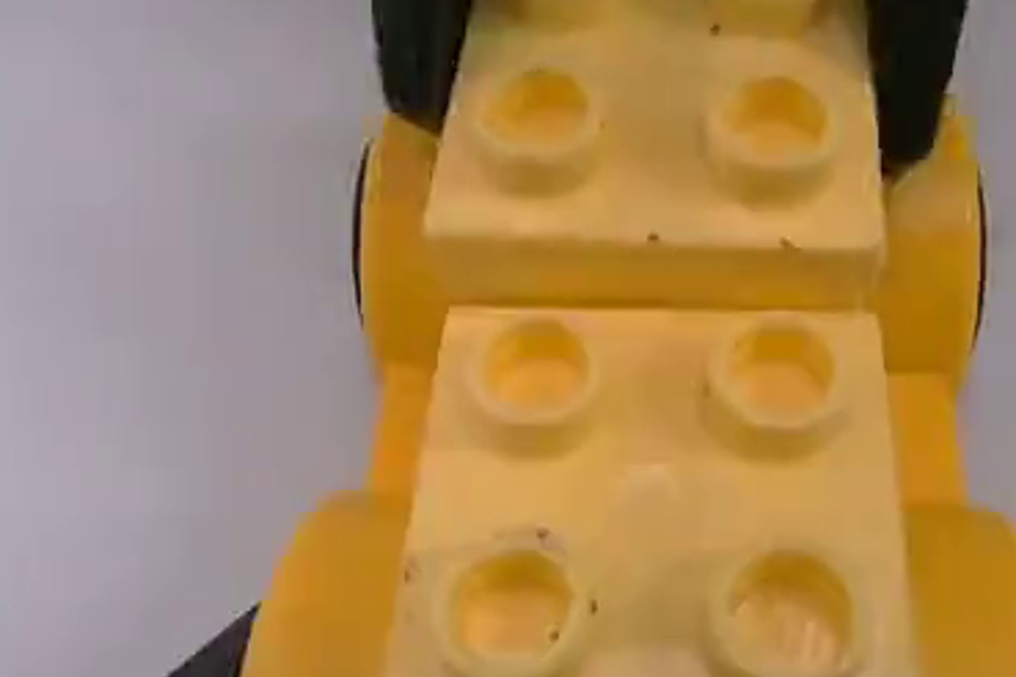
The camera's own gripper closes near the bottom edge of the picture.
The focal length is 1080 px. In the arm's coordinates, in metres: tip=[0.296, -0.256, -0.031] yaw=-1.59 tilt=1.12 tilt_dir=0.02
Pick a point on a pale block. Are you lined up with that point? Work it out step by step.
Pale block: pixel (653, 111)
Spot straight below the gripper: (654, 648)
Offset right in the image: about 0.004 m
Offset up in the image: about 0.025 m
Image right, in the arm's axes = (cos(yaw), sin(yaw)) = (cos(-1.59), sin(-1.59)) = (-0.019, -1.000)
Image up, in the arm's axes = (-sin(yaw), cos(yaw)) = (1.000, -0.019)
Move = offset right * image right + offset up * image up = 0.004 * (-0.019, -1.000) + 0.025 * (1.000, -0.019) = (0.025, -0.004) m
Target = tip + move = (0.296, -0.256) + (0.025, -0.004) = (0.321, -0.260) m
Distance to move = sqrt(0.025^2 + (-0.004)^2) = 0.025 m
Lined up (within 0.02 m)? 0.025 >= 0.02, so no
